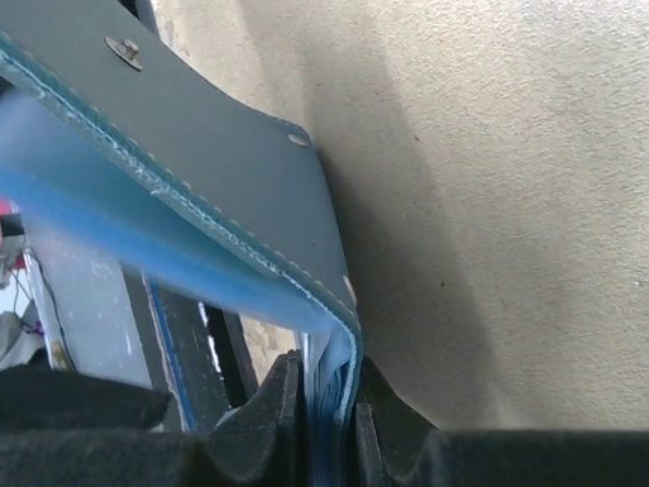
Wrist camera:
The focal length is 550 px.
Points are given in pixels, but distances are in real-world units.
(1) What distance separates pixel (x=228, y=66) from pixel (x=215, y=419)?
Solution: approx. 188 millimeters
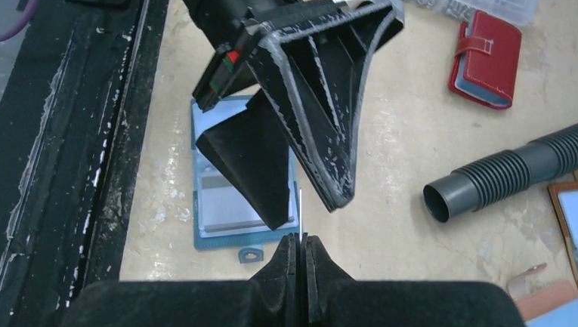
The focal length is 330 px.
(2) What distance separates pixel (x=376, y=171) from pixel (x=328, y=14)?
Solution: approx. 214 millimeters
